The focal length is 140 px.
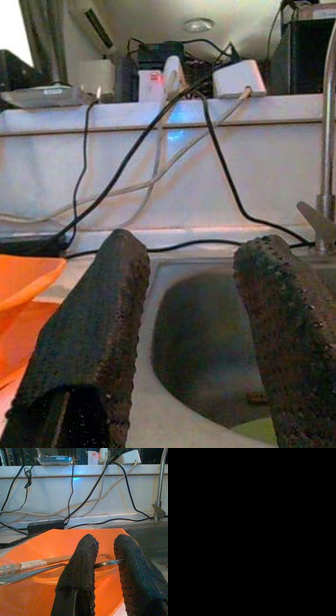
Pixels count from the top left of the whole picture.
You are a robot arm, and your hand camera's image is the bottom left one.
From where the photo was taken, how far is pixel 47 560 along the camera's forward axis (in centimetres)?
18.8

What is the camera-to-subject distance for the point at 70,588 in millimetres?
62

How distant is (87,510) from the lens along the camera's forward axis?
58.7 centimetres

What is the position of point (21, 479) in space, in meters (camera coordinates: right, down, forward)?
(-0.223, -0.189, 0.524)

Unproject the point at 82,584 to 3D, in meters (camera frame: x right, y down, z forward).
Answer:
(0.000, 0.022, 0.060)

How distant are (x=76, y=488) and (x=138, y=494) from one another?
0.267 meters

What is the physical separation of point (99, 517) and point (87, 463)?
0.227 m

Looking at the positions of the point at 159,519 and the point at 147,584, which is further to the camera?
the point at 159,519

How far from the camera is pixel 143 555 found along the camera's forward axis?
73 millimetres

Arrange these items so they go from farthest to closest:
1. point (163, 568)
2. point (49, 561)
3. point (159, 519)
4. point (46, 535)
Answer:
point (159, 519)
point (46, 535)
point (163, 568)
point (49, 561)

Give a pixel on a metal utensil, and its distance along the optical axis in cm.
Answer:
[23, 575], 14.1 cm

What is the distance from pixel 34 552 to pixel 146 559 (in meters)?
0.219

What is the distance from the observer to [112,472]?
1.778 ft

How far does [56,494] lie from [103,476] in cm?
19.0

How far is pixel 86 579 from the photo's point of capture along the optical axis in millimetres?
63

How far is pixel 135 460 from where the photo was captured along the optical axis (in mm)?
515

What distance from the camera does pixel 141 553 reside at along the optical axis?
0.074 meters

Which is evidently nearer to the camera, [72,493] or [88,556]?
[88,556]
